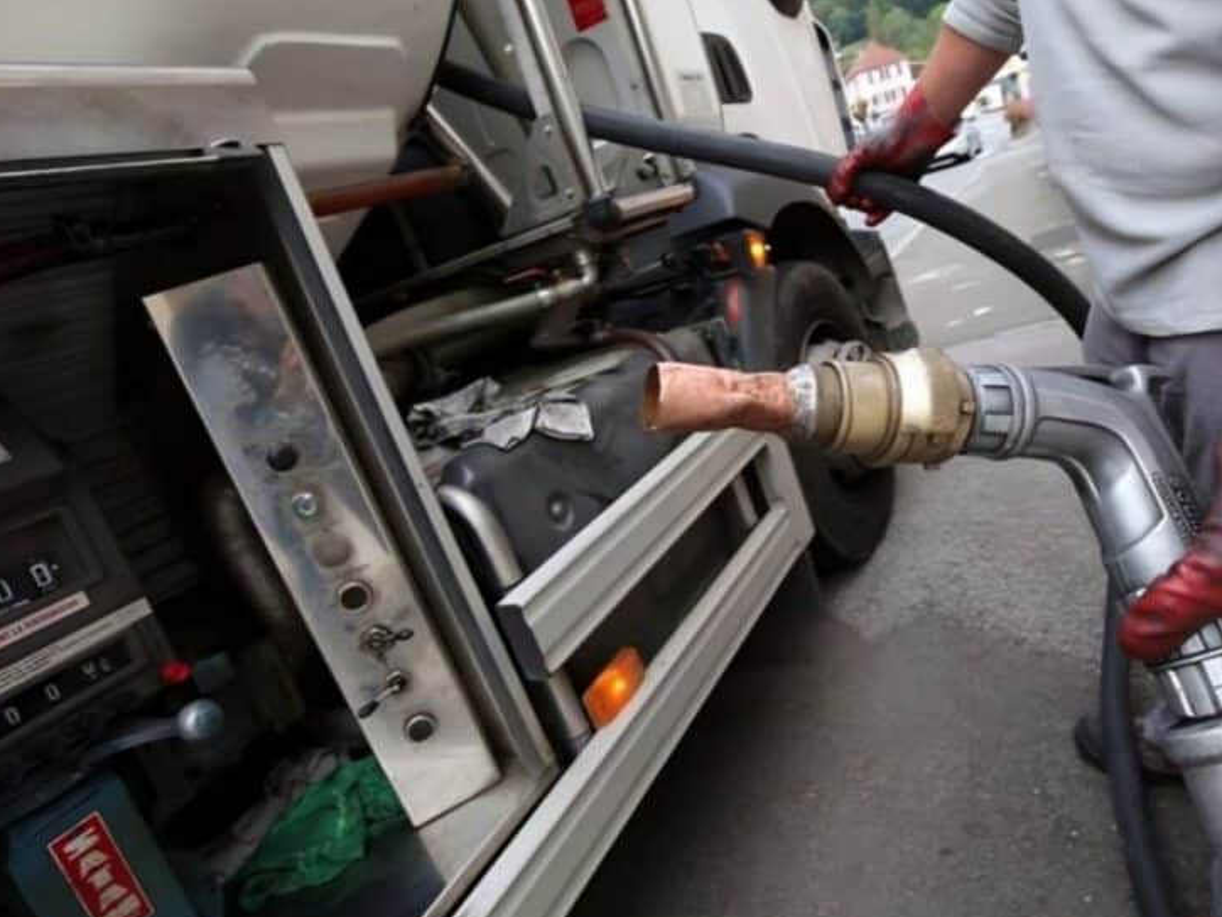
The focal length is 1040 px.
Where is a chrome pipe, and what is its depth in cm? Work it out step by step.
Position in the image: (503, 580)
Endpoints: (453, 485), (578, 752)
Size in pixels = √((578 − 453)² + (752 − 485)²) = 295 px
Real size ≈ 29.7 cm
Distance from the camera = focal length × real size ÷ size in pixels = 1040 × 29.7 ÷ 295 = 104.7 cm
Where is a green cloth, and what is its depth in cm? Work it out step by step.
Position in the image: (321, 833)
Endpoints: (238, 902), (387, 779)
Size in pixels = √((387 − 238)² + (902 − 779)²) = 193 px
Real size ≈ 20.0 cm
Distance from the camera = focal length × real size ÷ size in pixels = 1040 × 20.0 ÷ 193 = 107.8 cm
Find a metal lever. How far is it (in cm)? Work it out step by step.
Position in the image: (162, 730)
Endpoints: (85, 755), (225, 711)
Size in pixels = √((225 − 85)² + (755 − 711)²) = 147 px
Real size ≈ 13.0 cm
Distance from the camera = focal length × real size ÷ size in pixels = 1040 × 13.0 ÷ 147 = 92.0 cm
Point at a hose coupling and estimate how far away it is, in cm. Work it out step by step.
Position in the image: (829, 404)
Endpoints: (643, 397), (974, 411)
Size in pixels = √((974 − 643)² + (411 − 397)²) = 331 px
Real size ≈ 23.3 cm
Distance from the camera = focal length × real size ÷ size in pixels = 1040 × 23.3 ÷ 331 = 73.2 cm
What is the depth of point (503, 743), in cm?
104.0
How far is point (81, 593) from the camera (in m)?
0.920
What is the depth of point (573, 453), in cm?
117.8
